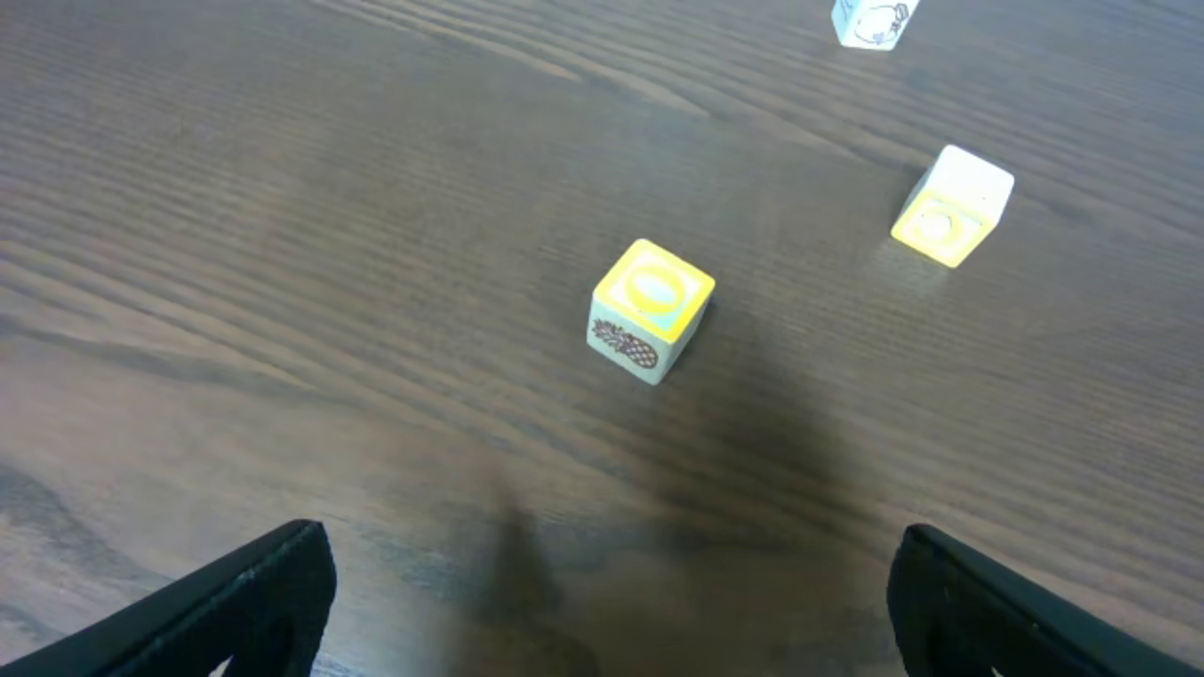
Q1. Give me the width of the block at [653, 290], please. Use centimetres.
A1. 3.1 centimetres.

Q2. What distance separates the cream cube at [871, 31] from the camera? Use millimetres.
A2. 315 millimetres.

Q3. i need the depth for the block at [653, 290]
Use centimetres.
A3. 19.2 centimetres.

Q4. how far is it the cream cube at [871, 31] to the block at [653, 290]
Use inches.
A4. 8.9 inches.

